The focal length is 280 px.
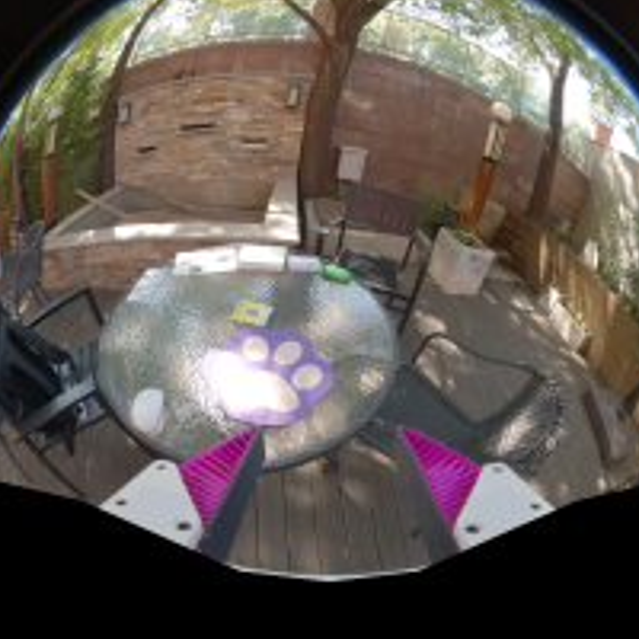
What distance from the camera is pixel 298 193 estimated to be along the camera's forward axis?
10.581 ft

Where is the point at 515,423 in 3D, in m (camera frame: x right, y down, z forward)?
(0.599, 0.314, 0.652)

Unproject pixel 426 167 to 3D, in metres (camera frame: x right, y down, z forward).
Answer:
(1.484, -2.159, 3.315)

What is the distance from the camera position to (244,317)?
2.251 feet

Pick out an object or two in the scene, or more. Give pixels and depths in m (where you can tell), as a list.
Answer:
- tree trunk (337,68)
- round glass table (138,330)
- brick wall (212,126): 2.550 m

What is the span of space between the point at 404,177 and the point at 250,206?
6.961 feet

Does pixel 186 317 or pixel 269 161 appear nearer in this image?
pixel 186 317

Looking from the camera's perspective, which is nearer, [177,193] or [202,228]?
[202,228]

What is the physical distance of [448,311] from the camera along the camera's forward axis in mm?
2235

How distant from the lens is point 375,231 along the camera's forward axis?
2.709 meters

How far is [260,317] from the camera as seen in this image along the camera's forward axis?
695 mm

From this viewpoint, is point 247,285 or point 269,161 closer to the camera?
point 247,285

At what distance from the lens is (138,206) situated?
3.005 m

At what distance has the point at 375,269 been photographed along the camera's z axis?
165.2 centimetres

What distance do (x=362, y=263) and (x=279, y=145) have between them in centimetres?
221.3

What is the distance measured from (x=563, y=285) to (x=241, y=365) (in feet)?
12.258

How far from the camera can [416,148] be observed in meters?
3.139

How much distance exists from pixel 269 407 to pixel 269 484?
739 millimetres
